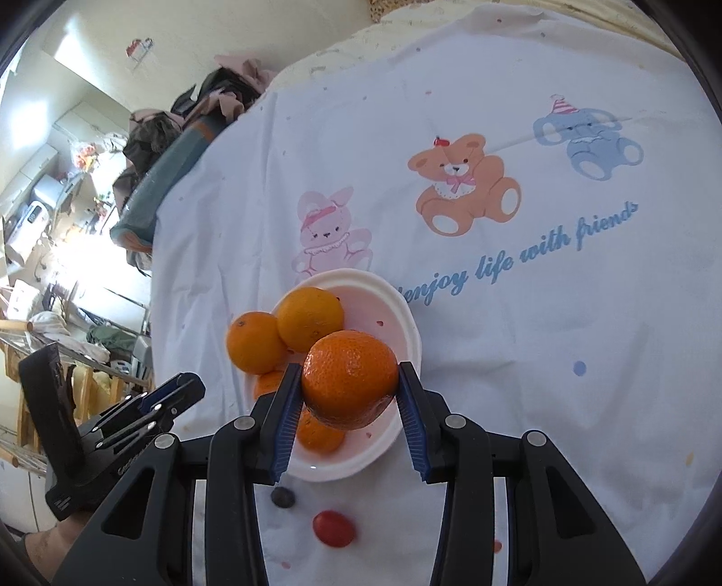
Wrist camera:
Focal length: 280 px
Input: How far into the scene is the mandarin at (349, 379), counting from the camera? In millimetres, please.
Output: 102
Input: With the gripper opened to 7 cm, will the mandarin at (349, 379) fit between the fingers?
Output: Yep.
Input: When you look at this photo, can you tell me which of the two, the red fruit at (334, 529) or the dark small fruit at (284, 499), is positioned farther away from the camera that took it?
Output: dark small fruit
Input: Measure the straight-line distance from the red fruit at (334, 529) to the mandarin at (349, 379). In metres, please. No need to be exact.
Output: 0.17
